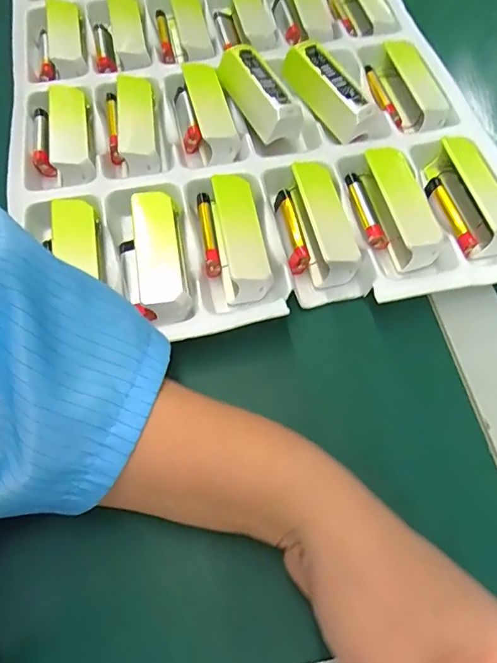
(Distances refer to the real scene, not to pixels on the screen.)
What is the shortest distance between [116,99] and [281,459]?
0.929 feet

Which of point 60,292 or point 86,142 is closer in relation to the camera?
point 60,292

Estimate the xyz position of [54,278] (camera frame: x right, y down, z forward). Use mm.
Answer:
(-80, -22, 203)

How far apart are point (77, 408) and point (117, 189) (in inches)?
6.73

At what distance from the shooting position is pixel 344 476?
192 millimetres

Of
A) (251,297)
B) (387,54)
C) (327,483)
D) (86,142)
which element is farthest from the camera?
(387,54)

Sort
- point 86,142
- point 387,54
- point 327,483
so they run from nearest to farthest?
1. point 327,483
2. point 86,142
3. point 387,54

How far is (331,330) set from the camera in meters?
0.29

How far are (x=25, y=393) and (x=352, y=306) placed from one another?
0.606ft

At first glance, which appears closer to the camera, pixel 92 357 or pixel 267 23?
pixel 92 357

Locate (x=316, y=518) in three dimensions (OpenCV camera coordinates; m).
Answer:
(0.025, 0.068, 0.178)

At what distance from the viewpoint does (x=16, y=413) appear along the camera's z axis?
7.32 inches

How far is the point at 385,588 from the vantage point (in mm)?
158

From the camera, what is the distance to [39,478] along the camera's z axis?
0.622ft

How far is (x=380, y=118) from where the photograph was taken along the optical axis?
0.34m

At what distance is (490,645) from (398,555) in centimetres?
3.7

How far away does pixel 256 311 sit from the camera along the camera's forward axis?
0.26 meters

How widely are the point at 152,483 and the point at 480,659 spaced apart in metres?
0.13

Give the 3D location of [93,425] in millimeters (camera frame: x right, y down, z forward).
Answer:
(-60, 36, 191)

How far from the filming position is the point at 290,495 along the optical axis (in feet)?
0.60

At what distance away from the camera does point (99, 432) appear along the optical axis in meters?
0.19

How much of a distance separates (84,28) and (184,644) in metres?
0.43

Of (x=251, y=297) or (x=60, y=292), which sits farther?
(x=251, y=297)
